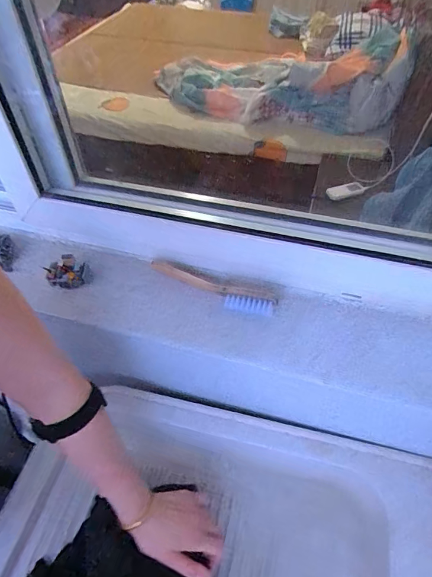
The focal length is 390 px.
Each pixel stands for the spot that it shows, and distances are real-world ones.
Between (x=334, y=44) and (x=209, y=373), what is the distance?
6.832 feet

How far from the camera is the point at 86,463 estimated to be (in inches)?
17.79

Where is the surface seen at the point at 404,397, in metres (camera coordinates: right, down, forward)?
(0.242, 0.140, 0.495)

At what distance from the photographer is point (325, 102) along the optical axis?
5.189 feet

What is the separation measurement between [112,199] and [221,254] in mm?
181

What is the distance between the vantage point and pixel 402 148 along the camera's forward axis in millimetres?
1452

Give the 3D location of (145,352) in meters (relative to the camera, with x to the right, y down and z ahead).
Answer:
(-0.107, 0.097, 0.589)

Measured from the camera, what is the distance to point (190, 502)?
0.525 meters

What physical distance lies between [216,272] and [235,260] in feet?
0.150

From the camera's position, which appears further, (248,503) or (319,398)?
(248,503)

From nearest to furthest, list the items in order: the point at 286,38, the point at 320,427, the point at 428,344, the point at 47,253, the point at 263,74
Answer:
the point at 428,344 → the point at 320,427 → the point at 47,253 → the point at 263,74 → the point at 286,38

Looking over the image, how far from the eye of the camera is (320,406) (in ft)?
1.816

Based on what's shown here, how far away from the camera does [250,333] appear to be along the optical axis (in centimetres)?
55.4

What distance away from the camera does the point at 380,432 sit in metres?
0.562

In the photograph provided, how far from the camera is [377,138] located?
1.494 metres

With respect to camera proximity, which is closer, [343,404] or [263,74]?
[343,404]

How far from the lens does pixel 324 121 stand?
5.181 feet

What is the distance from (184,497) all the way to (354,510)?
0.880 feet

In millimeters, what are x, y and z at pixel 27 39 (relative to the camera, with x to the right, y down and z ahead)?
(-227, -300, 464)

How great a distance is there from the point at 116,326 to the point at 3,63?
362 millimetres

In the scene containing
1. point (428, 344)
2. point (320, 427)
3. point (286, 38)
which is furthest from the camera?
point (286, 38)

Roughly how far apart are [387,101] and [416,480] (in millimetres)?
1430

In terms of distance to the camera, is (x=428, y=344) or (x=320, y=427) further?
(x=320, y=427)
